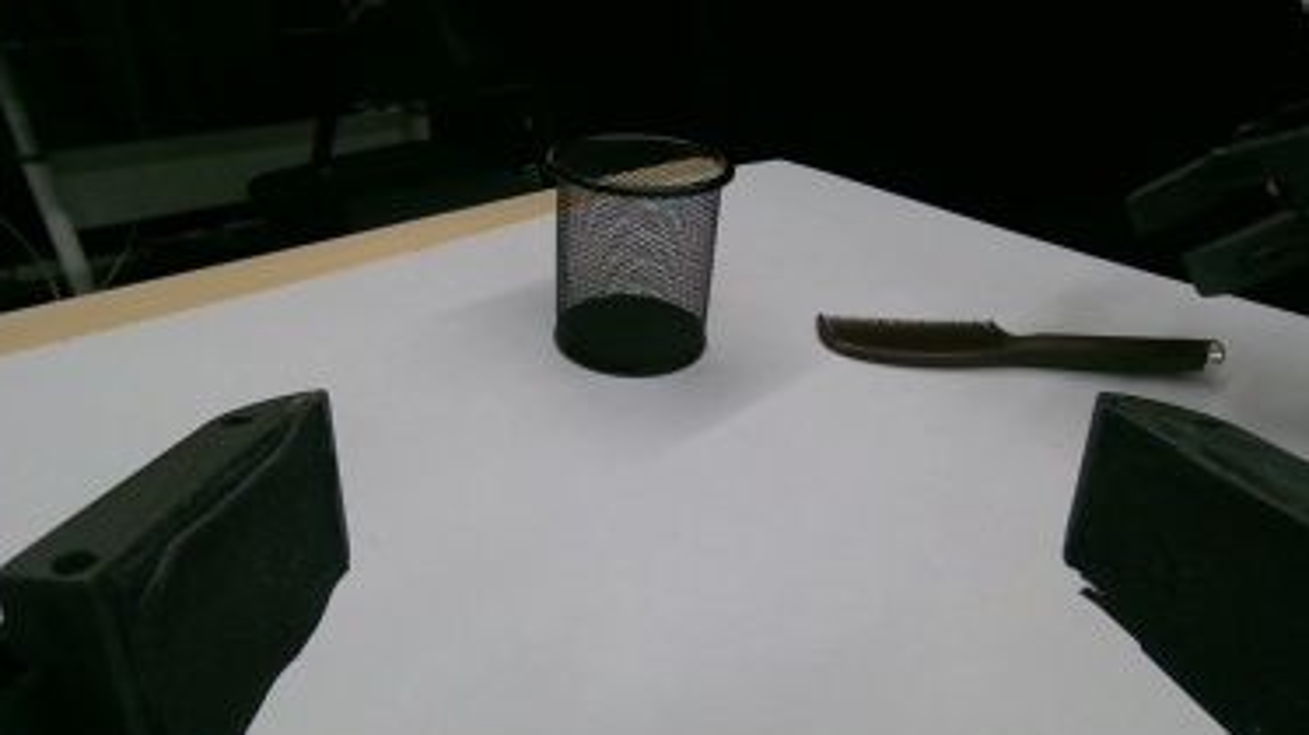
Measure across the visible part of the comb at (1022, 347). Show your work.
Actual size: about 22.6 cm
Edge pixels: (819, 338), (1221, 357)
Apparent size = sqrt((1221 - 819)^2 + (357 - 338)^2) = 402 px
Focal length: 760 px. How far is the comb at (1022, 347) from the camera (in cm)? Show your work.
Depth = focal length * actual size / apparent size = 760 * 22.6 / 402 = 42.7 cm
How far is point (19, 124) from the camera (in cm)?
128.0
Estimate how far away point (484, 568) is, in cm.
27.4
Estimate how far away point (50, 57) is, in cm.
147.8
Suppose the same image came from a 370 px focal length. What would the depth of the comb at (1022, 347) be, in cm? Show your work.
Depth = focal length * actual size / apparent size = 370 * 22.6 / 402 = 20.8 cm
